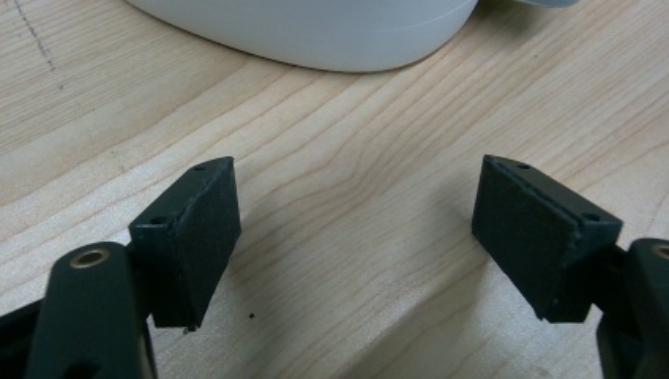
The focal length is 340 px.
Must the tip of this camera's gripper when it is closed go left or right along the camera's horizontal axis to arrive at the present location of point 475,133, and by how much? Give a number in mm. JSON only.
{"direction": "right", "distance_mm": 40}

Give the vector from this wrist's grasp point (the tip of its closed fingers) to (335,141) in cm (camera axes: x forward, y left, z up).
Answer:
(0.7, 1.0, 1.9)

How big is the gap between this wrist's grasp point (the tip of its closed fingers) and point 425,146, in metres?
0.028

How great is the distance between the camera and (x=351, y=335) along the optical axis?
0.303ft

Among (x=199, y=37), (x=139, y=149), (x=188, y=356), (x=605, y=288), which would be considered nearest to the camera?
(x=605, y=288)

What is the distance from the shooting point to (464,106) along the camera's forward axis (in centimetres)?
12.5

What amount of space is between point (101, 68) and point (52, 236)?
67 mm

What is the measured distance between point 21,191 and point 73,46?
6.4 centimetres

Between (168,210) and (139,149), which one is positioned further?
(139,149)

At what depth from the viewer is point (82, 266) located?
0.062m

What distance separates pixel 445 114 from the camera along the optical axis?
4.85 inches

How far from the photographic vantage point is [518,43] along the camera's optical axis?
0.453 feet

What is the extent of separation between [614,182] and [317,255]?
100mm

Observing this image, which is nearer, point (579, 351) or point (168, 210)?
point (168, 210)

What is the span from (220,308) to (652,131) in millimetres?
156

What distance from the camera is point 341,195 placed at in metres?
0.110

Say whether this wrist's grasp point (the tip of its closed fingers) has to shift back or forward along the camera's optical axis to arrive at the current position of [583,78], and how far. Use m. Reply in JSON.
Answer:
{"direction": "forward", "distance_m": 0.019}

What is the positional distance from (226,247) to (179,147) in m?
0.048

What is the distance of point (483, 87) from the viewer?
129mm

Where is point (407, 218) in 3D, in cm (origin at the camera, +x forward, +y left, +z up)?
(10.6, -2.3, -0.9)

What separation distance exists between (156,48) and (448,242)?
0.132 metres

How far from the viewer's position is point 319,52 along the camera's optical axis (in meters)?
0.120

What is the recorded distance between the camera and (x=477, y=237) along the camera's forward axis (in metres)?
0.102

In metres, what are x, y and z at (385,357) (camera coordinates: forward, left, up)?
(0.090, -0.013, -0.044)

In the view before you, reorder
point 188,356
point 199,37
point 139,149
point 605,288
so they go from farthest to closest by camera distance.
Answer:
point 199,37 → point 139,149 → point 188,356 → point 605,288

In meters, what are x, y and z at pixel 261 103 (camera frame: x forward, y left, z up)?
(0.125, 0.027, 0.031)

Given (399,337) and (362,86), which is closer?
(399,337)
